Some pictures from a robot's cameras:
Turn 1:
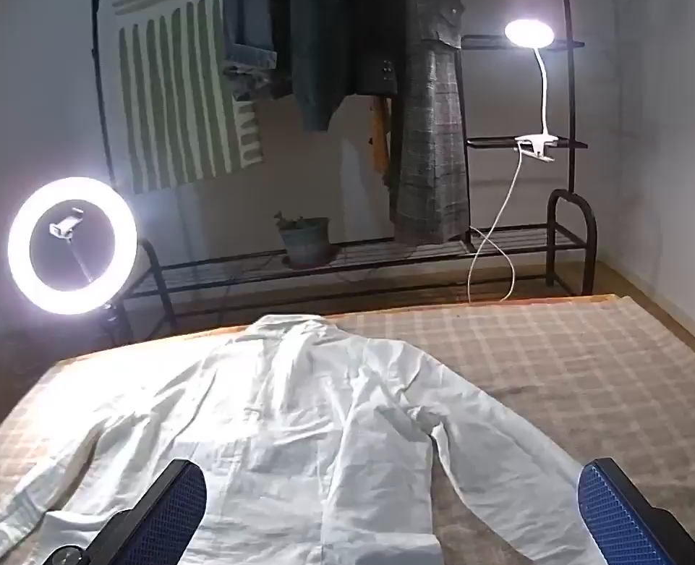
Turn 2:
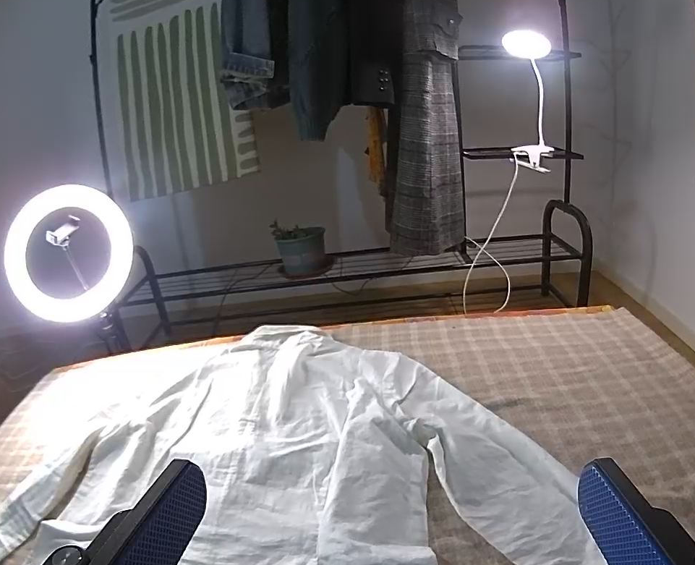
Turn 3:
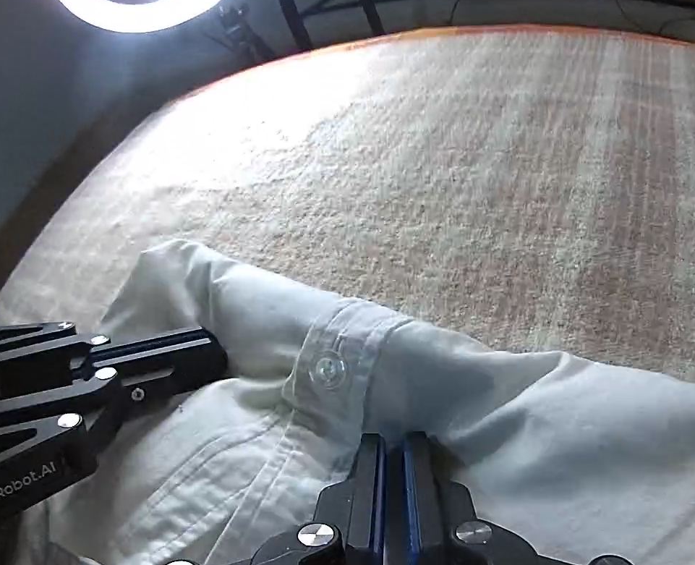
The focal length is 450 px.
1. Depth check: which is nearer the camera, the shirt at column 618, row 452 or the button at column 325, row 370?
shirt
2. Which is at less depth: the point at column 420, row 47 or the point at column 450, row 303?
point at column 450, row 303
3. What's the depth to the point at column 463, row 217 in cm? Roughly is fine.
20
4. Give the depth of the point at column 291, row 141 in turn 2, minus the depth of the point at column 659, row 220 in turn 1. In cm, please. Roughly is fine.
33
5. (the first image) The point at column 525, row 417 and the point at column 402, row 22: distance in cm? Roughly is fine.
88
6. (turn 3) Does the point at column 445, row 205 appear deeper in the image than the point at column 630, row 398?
Yes.
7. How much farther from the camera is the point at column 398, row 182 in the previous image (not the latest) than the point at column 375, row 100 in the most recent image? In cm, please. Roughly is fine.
77
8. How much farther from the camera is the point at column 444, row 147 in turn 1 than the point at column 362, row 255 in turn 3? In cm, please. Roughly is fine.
82
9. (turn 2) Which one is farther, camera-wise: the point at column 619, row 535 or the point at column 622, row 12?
point at column 622, row 12
